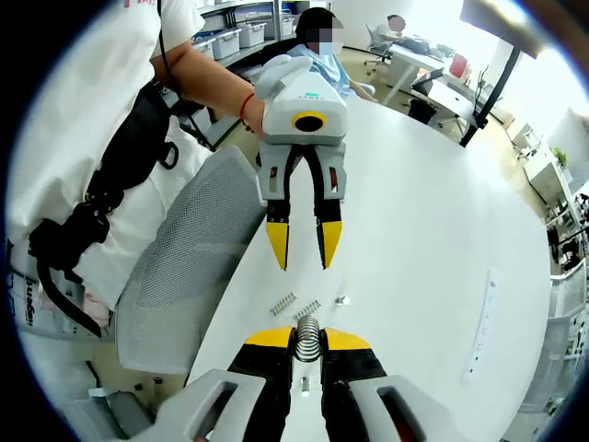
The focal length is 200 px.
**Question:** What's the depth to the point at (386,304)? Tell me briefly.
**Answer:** 32.3 cm or so.

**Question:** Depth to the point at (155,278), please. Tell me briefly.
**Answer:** Close to 24.3 cm.

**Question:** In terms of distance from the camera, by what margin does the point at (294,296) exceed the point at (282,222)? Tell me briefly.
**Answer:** Something like 14.8 cm.

